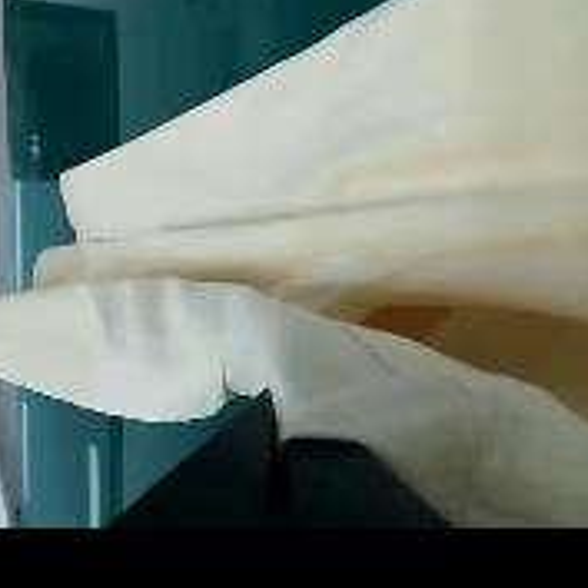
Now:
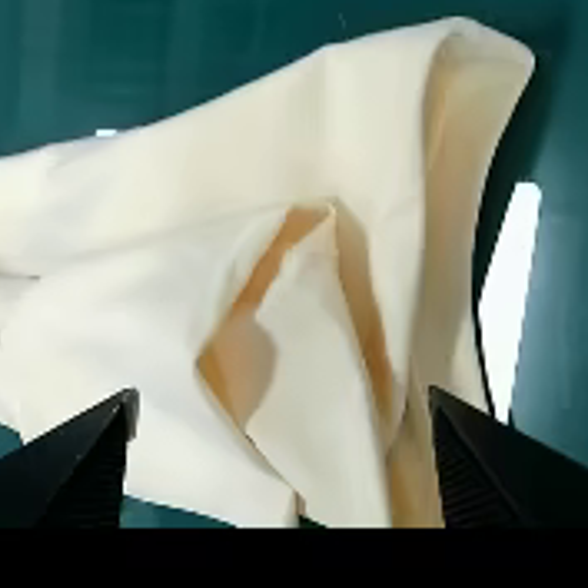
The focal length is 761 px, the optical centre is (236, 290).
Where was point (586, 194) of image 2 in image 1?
out of view
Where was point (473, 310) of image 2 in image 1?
out of view
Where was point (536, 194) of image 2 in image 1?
out of view
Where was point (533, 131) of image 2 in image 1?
out of view
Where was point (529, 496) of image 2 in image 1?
on the gripper
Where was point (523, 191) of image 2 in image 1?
out of view
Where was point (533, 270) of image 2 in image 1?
out of view
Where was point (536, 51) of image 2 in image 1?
out of view
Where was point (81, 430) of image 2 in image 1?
on the gripper
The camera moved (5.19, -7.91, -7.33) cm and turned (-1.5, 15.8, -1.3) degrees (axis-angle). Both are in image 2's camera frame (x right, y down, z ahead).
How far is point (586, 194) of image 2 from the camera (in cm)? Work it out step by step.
In image 1: out of view, so can't triangulate
Estimated depth ~ 26.5 cm
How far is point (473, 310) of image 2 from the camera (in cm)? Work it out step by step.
In image 1: out of view, so can't triangulate
Estimated depth ~ 29.4 cm
